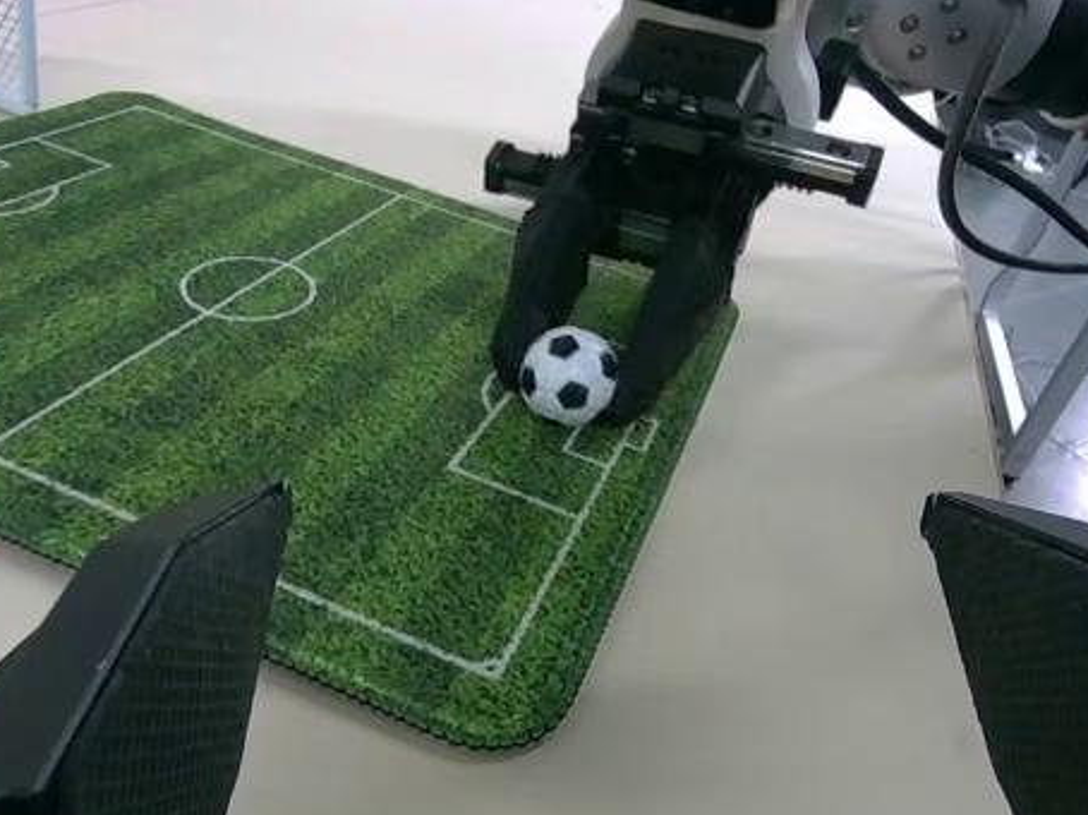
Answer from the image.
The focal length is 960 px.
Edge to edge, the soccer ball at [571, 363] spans 0.8 inches.
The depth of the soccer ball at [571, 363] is 8.4 inches.
